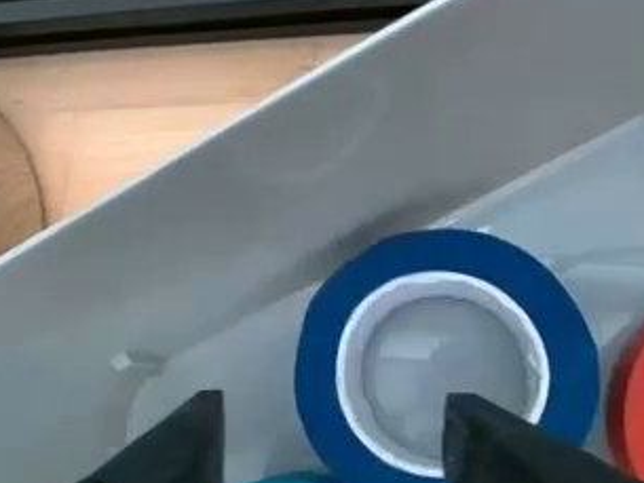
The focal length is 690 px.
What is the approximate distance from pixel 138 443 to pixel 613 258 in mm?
117

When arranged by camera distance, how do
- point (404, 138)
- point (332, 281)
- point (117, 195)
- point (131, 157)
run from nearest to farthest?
1. point (117, 195)
2. point (404, 138)
3. point (332, 281)
4. point (131, 157)

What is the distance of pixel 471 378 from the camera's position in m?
0.158

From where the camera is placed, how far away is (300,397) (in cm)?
14.0

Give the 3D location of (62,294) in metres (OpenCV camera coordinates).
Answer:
(-0.047, 0.010, 0.120)

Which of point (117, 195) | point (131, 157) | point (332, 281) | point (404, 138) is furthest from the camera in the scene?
point (131, 157)

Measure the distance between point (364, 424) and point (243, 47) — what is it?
0.359 ft

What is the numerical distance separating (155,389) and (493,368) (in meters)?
0.083

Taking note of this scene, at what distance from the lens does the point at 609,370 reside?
0.152 m

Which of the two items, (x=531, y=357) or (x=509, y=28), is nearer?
(x=509, y=28)

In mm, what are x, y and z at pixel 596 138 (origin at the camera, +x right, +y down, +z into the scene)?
(61, -23, 162)

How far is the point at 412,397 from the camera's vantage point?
0.160 m

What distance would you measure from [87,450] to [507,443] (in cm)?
9.7

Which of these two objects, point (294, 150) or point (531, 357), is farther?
point (531, 357)

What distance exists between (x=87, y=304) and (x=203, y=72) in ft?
0.291

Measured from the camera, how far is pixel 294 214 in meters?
0.132

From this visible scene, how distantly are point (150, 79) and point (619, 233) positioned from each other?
0.130 m

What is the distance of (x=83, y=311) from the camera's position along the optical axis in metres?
0.129

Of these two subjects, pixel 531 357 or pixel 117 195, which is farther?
pixel 531 357

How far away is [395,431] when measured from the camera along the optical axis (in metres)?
0.158

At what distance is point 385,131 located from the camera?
11.8 centimetres

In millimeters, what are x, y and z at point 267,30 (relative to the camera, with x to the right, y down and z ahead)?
(-15, -57, 189)

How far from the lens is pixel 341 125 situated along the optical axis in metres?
0.110
